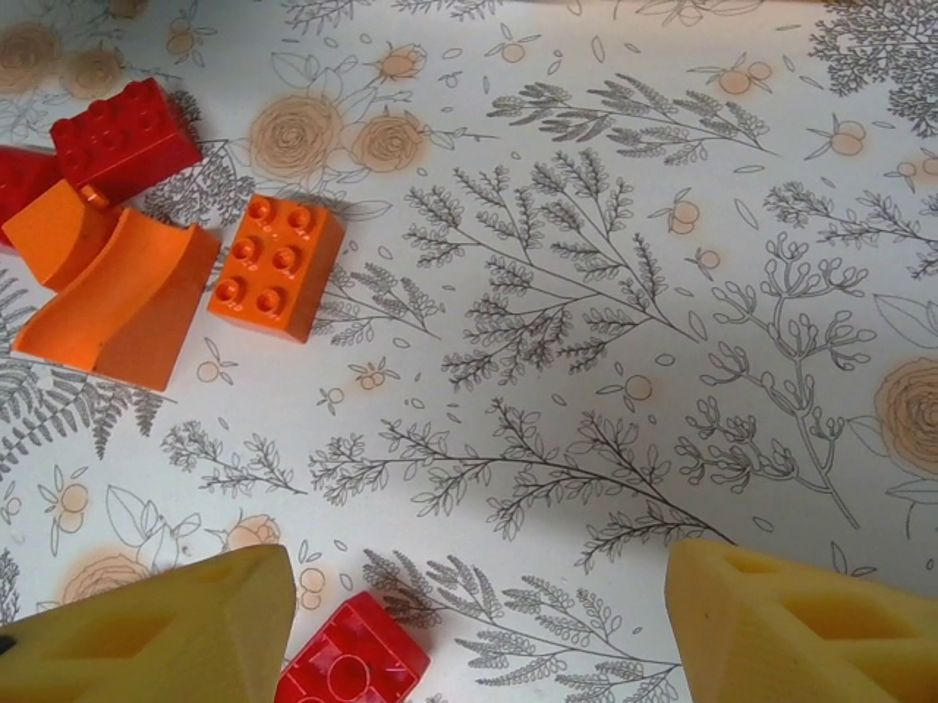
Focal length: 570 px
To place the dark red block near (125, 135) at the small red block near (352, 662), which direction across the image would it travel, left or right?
right
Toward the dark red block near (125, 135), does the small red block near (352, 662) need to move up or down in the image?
up
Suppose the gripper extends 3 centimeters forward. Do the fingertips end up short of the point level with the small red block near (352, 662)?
Yes.
